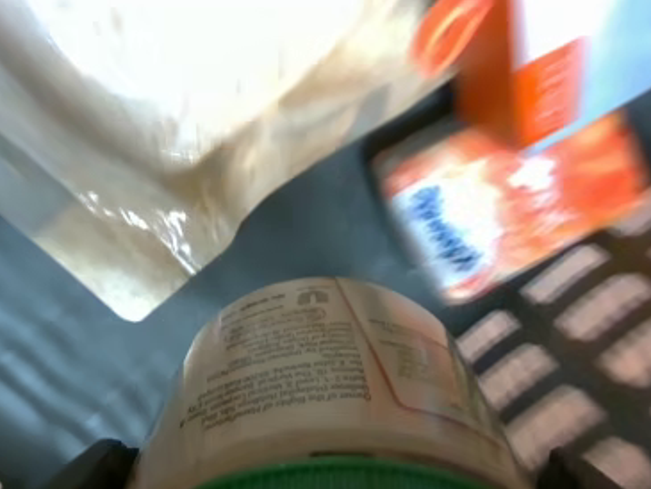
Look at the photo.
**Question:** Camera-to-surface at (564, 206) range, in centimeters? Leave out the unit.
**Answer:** 17.6

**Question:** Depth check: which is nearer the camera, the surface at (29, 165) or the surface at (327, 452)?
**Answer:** surface at (327, 452)

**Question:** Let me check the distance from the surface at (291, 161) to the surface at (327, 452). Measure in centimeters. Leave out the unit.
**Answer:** 10.1

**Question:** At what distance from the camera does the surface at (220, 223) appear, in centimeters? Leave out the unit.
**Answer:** 18.0

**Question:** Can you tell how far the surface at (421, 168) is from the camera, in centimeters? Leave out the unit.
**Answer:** 17.4

